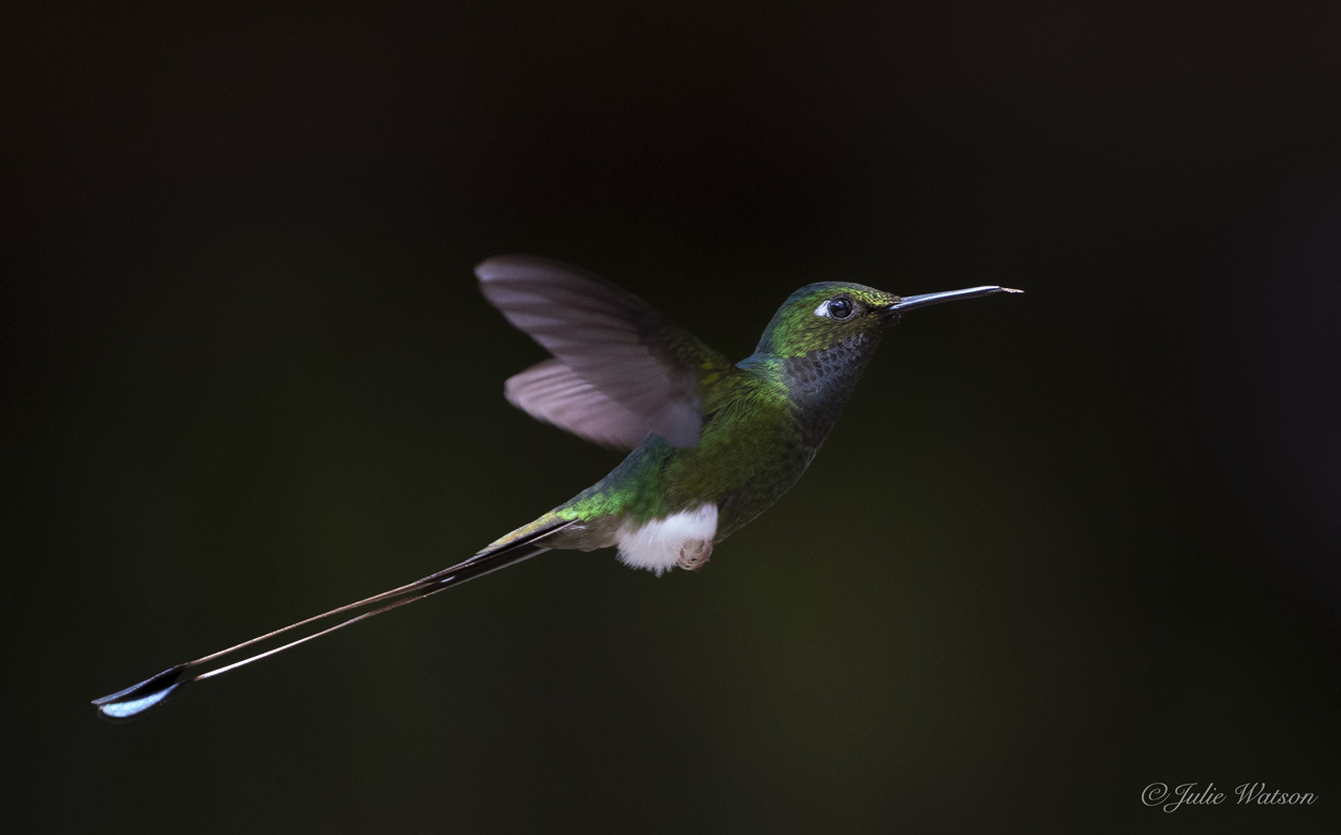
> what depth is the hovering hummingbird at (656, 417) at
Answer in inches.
6.4
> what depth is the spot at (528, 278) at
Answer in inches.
5.7
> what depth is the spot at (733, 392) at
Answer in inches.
7.0
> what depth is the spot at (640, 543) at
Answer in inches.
7.4
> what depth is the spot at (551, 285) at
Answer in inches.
5.7
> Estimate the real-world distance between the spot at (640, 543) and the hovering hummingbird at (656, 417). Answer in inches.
1.2
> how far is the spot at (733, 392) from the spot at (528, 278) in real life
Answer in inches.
1.7
